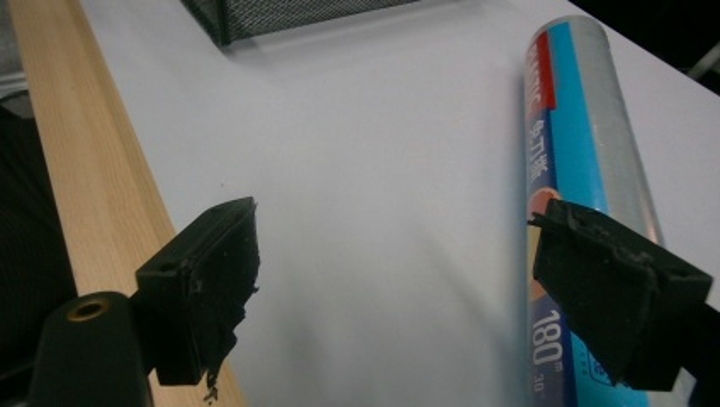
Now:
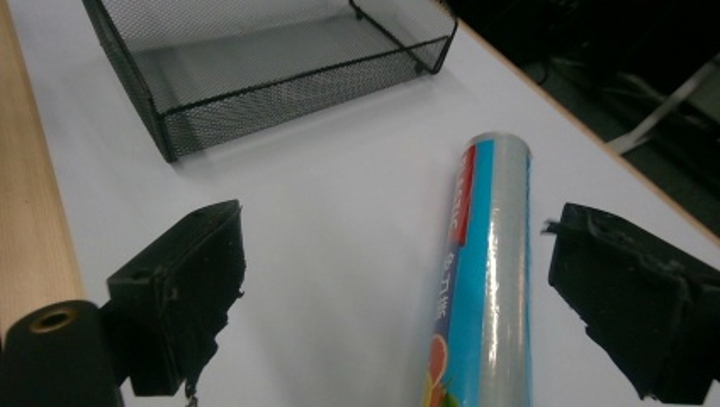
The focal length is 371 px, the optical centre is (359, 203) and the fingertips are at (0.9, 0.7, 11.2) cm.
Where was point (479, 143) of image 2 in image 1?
[551, 28]
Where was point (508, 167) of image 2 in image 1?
[589, 42]
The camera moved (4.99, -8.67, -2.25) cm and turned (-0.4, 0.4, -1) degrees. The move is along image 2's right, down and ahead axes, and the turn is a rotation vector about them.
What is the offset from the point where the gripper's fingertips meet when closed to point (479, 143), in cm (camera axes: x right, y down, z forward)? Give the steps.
Match in image 1: (551, 28)
Lens distortion: small
Without the rotation = (551, 28) rotated by (0.4, -0.4, 1) degrees = (551, 29)
Disparity in y = 29 − 143 = -114 px
Pixels from centre = 29 − 203 = -174 px
Depth = (focal length × move down − pixels from centre × move ahead) / disparity = (371 × (-8.67) − (-174) × (-2.25)) / (-114) = (-3216.57 − 391.5) / (-114) = -3608.07 / (-114) = 31.6 cm
Right of the camera = (x − centre x) × depth / focal length = (479 − 359) × 31.6 / 371 = 10.2 cm
Down from the camera = (y − centre y) × depth / focal length = (143 − 203) × 31.6 / 371 = -5.1 cm
Offset = (right, down, depth) − fingertips = (10.2, -5.1, 31.6) − (0.9, 0.7, 11.2) = (9.3, -5.8, 20.4) cm
Between the fingers? no
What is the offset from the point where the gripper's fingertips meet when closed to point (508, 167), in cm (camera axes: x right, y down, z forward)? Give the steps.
Match in image 1: (589, 42)
Lens distortion: small
Without the rotation = (589, 42) rotated by (0.4, -0.4, 1) degrees = (589, 44)
Disparity in y = 44 − 167 = -123 px
Pixels from centre = 44 − 203 = -159 px
Depth = (focal length × move down − pixels from centre × move ahead) / disparity = (371 × (-8.67) − (-159) × (-2.25)) / (-123) = (-3216.57 − 357.75) / (-123) = -3574.32 / (-123) = 29.1 cm
Right of the camera = (x − centre x) × depth / focal length = (508 − 359) × 29.1 / 371 = 11.7 cm
Down from the camera = (y − centre y) × depth / focal length = (167 − 203) × 29.1 / 371 = -2.8 cm
Offset = (right, down, depth) − fingertips = (11.7, -2.8, 29.1) − (0.9, 0.7, 11.2) = (10.8, -3.5, 17.9) cm
Between the fingers? no
